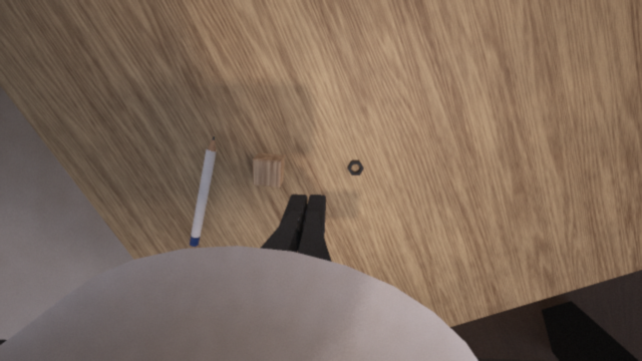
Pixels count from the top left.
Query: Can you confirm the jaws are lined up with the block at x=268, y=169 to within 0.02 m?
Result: No.
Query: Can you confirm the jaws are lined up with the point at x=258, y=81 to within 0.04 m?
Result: No.
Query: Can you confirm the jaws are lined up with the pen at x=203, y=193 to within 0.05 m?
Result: No.
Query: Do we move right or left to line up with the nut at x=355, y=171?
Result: Right.
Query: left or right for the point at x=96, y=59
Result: Left.
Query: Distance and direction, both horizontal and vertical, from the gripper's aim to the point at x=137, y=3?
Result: Left 0.142 m / up 0.118 m.
